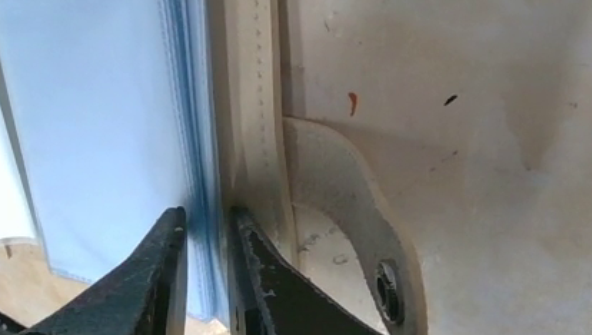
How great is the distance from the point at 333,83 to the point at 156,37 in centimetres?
3.9

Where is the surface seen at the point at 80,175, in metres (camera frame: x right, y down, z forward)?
(-0.058, 0.002, 0.161)

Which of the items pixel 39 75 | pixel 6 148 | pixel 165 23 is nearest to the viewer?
pixel 165 23

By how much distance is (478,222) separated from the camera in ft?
0.414

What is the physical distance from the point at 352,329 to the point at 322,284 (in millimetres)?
70

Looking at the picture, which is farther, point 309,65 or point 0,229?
point 0,229

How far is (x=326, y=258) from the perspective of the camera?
14.7cm

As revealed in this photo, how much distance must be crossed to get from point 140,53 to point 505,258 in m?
0.086

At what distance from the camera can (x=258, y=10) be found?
0.393 ft

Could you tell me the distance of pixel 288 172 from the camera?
0.138 metres

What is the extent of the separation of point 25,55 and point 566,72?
0.398 ft

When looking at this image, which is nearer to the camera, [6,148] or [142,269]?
[142,269]

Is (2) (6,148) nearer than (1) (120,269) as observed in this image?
No

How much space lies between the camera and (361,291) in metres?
0.146

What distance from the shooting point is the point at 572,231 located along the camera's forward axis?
0.119 meters

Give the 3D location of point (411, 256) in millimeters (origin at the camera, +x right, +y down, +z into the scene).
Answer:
(20, 16, 113)

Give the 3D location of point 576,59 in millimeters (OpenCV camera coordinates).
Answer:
(45, -18, 105)

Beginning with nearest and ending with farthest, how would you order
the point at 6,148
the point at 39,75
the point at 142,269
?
the point at 142,269 → the point at 39,75 → the point at 6,148

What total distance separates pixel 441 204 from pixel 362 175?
0.017m

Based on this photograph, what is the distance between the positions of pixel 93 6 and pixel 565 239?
0.350 ft

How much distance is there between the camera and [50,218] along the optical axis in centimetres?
17.5

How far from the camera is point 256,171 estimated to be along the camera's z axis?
138 mm

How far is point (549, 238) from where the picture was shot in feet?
0.399
